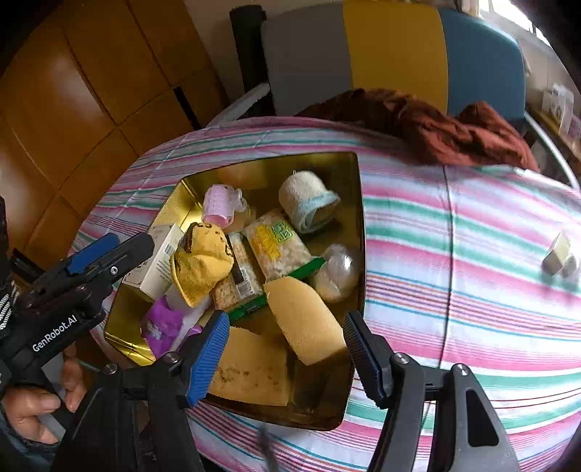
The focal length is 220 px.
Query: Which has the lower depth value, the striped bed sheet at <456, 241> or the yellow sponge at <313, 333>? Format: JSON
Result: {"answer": "yellow sponge"}
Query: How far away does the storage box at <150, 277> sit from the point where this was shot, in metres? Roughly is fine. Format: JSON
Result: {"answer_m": 0.22}
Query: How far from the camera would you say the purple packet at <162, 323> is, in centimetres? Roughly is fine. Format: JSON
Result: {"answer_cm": 18}
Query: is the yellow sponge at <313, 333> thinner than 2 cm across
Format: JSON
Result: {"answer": false}
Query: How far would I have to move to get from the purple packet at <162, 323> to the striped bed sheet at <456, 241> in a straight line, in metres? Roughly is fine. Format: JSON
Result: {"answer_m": 0.32}
